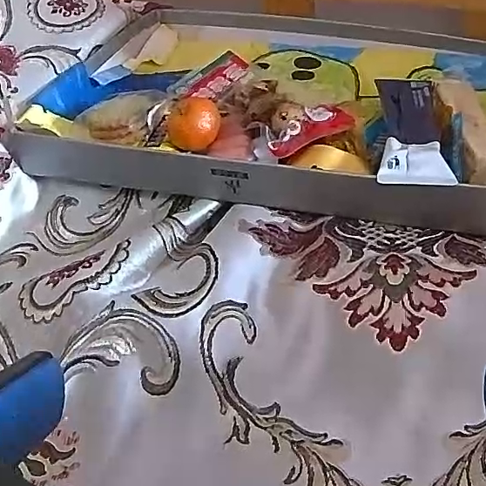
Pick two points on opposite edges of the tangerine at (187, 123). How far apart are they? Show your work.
Actual span ≈ 3.6 cm
Edge pixels: (166, 121), (219, 127)
Span in pixels = √((219 − 166)² + (127 − 121)²) = 53 px
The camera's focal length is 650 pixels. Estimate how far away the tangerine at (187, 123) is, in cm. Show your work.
Distance = focal length × actual span ÷ span in pixels = 650 × 3.6 ÷ 53 = 44.2 cm
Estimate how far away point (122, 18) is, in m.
0.565
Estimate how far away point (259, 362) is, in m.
0.332
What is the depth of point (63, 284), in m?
0.351
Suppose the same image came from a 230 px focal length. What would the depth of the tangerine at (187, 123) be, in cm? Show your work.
Distance = focal length × actual span ÷ span in pixels = 230 × 3.6 ÷ 53 = 15.6 cm
